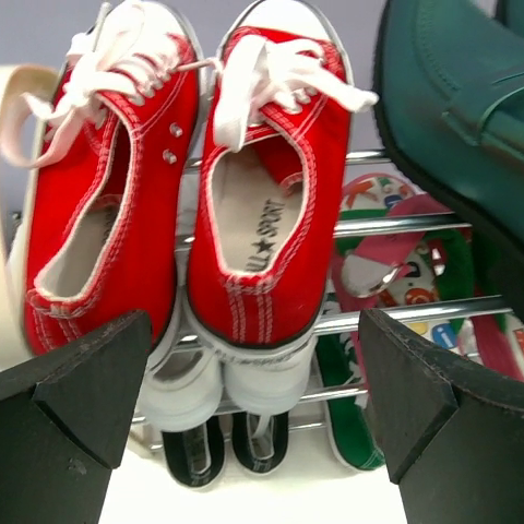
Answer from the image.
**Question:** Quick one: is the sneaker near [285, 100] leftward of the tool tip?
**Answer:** nope

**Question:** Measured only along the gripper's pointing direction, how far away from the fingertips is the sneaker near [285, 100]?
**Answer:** 0.097 metres

